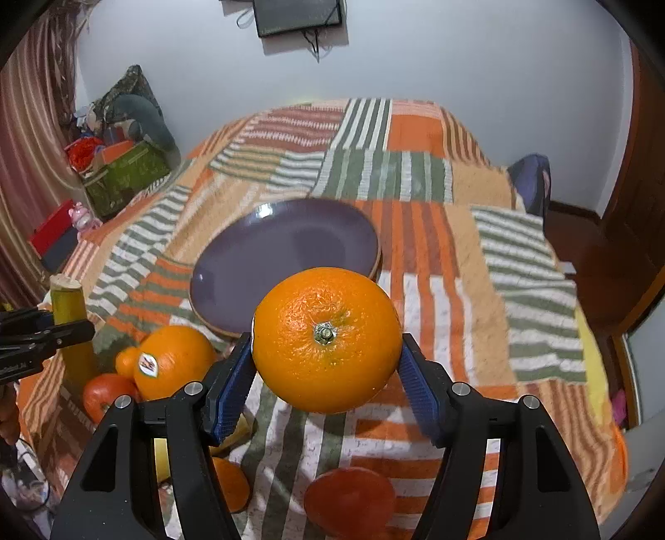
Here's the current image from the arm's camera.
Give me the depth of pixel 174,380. About 13 cm from the camera.
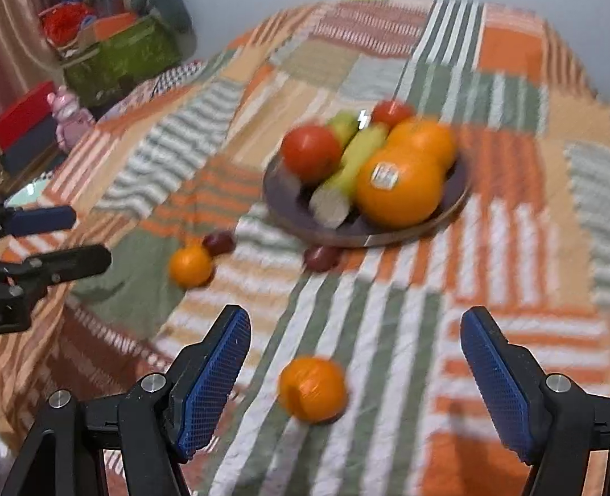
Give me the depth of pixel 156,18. About 128 cm from the camera.
